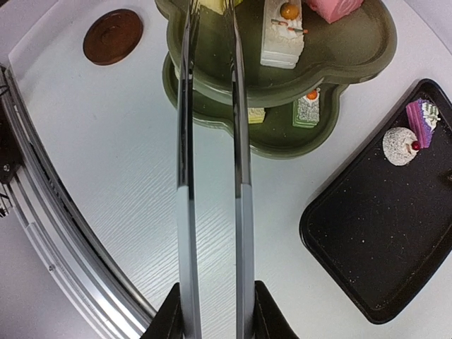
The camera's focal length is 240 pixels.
TCP centering move for the red cherry at column 417, row 146: right by 26.7 cm, up by 0.4 cm
TCP centering move for the magenta cake at column 422, row 113: right by 29.4 cm, up by 4.6 cm
the red cherry at column 417, row 146 approach depth from the jaw tips: 17.7 cm
end effector tip to the black tray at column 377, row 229 distance: 30.0 cm
the magenta cake at column 422, row 113 distance from lens: 26.0 cm
